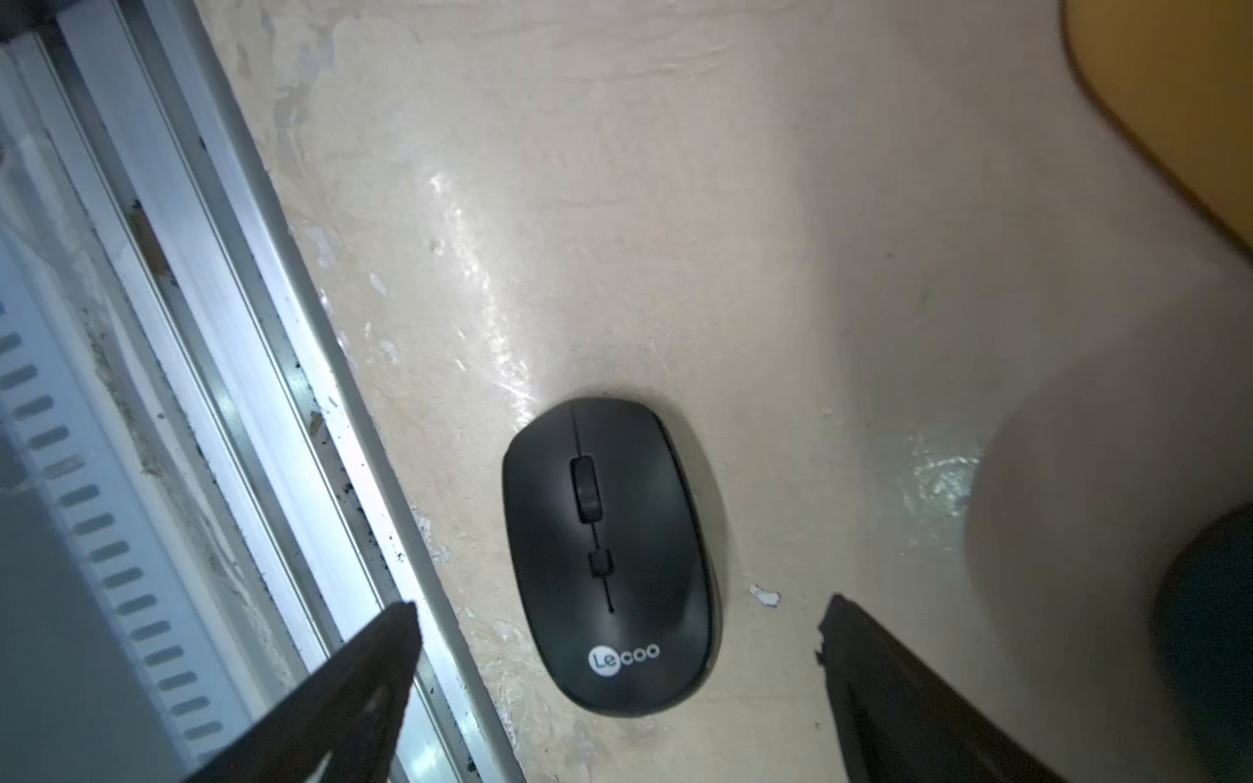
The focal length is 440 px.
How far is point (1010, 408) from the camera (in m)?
0.14
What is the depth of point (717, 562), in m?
0.15
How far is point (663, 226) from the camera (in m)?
0.14
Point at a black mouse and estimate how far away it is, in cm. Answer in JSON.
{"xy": [607, 547], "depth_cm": 12.7}
